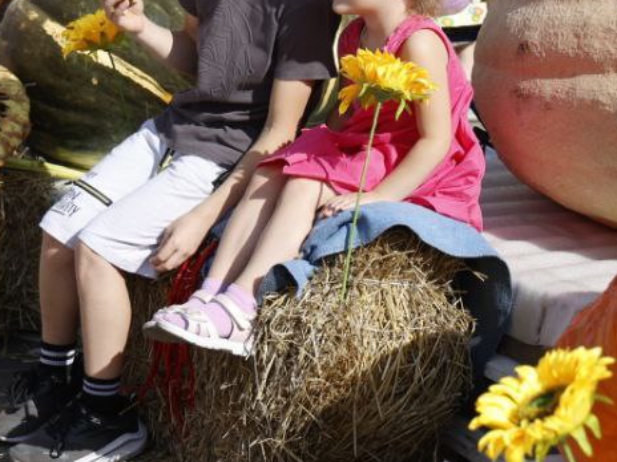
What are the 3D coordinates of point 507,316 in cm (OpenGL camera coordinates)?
(44, -19, -428)

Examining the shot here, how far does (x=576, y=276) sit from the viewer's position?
4.29 m

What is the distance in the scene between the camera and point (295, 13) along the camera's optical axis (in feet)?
15.0

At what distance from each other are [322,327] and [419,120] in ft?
1.74

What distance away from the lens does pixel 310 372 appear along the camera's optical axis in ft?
13.4

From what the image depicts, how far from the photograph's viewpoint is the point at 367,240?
13.5 ft

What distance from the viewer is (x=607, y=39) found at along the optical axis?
4.32 metres

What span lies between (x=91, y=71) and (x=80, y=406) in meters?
1.11

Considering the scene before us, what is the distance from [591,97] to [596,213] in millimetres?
356

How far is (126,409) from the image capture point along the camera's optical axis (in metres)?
4.76

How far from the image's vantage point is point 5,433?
4.70 meters

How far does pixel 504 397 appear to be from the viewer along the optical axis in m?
2.53

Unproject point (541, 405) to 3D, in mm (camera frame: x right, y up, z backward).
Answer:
(310, -232, -2554)

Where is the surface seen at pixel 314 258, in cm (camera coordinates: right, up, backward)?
(1, -6, -416)

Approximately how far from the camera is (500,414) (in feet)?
8.11

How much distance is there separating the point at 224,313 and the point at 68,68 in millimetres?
1447

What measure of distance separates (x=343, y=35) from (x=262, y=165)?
397mm
